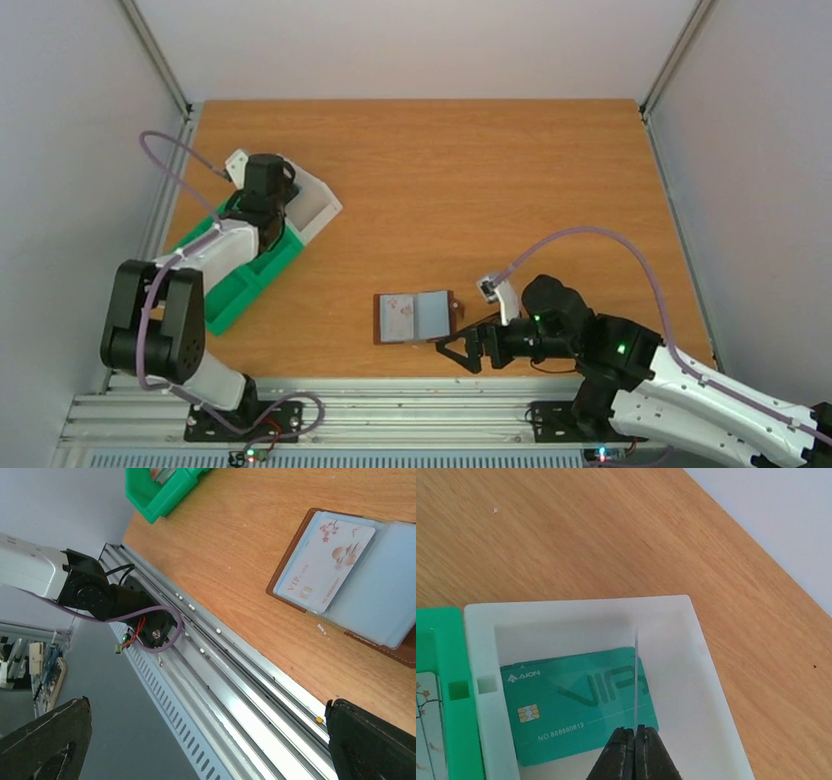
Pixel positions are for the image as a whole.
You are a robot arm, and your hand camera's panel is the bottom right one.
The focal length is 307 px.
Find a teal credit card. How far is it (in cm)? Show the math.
Location: (576, 703)
Opposite edges: (567, 656), (581, 753)
Apparent size = √((581 - 567)² + (753 - 656)²) = 98 px
Actual size ≈ 5.9 cm
Distance = focal length × actual size / apparent size = 307 × 5.9 / 98 = 18.5 cm
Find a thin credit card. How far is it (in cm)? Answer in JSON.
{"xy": [636, 679], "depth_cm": 20.3}
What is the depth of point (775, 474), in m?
0.327
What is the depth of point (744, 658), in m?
0.295
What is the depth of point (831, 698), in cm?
33.1
